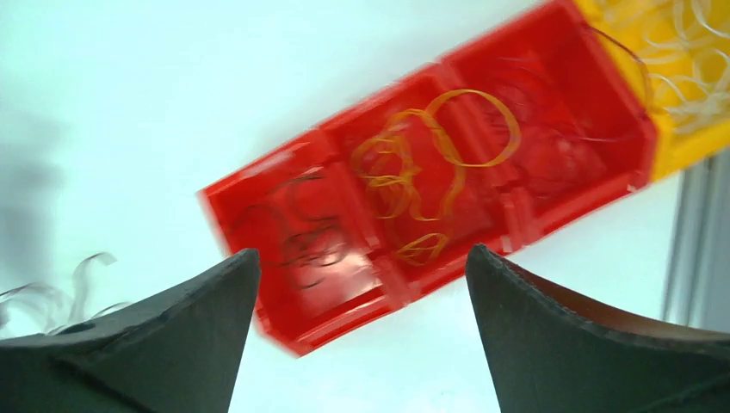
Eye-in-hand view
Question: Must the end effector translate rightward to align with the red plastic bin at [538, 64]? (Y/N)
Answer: Y

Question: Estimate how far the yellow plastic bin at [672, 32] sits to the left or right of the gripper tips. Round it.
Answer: My estimate is 30 cm right.

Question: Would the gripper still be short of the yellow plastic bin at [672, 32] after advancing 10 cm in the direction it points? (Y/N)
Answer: Y

